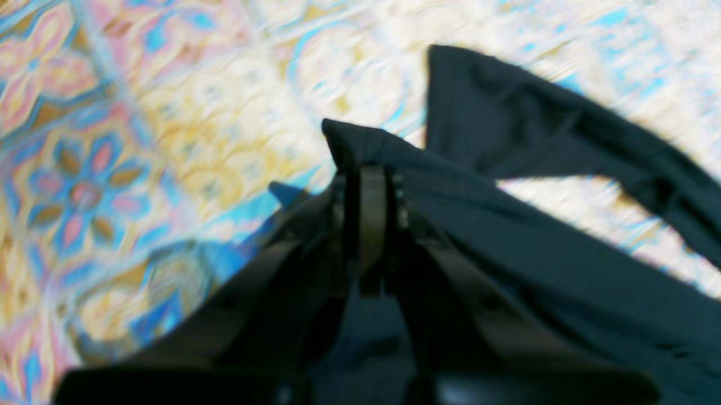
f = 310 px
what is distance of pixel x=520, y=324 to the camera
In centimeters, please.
6.0cm.
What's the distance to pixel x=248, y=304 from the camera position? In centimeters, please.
Pixel x=248, y=304 sits about 6.2cm away.
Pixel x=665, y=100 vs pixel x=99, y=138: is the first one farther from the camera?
Yes
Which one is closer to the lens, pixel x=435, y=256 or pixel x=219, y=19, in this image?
Looks like pixel x=435, y=256.
